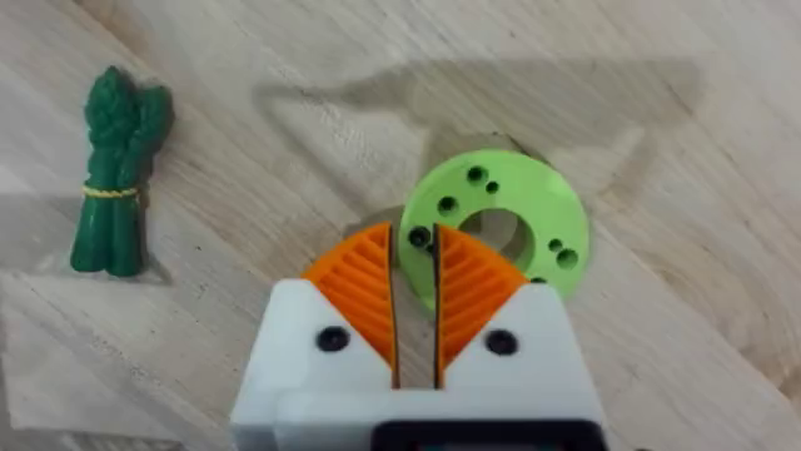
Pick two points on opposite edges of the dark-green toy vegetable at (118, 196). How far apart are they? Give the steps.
True size: about 9.5 cm
Edges: (109, 273), (133, 81)
Size in the image = sqrt((133 - 109)^2 + (273 - 81)^2) = 193 px
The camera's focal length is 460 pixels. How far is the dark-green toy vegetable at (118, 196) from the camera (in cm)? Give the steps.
Depth = focal length * true size / size in the image = 460 * 9.5 / 193 = 22.6 cm
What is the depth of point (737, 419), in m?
0.25
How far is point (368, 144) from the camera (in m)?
0.23
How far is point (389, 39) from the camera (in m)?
0.22
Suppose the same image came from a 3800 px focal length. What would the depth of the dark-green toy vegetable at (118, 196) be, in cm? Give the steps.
Depth = focal length * true size / size in the image = 3800 * 9.5 / 193 = 187.0 cm
